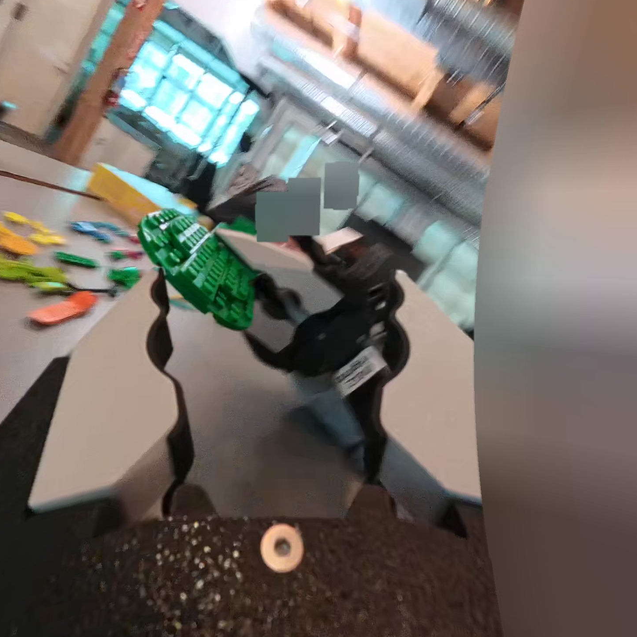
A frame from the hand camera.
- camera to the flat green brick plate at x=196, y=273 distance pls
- ~126 mm
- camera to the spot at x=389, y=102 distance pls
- ~4622 mm
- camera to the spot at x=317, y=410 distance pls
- ~446 mm
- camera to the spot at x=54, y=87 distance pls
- ~3953 mm
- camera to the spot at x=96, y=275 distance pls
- ~378 mm
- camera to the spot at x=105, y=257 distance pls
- ~437 mm
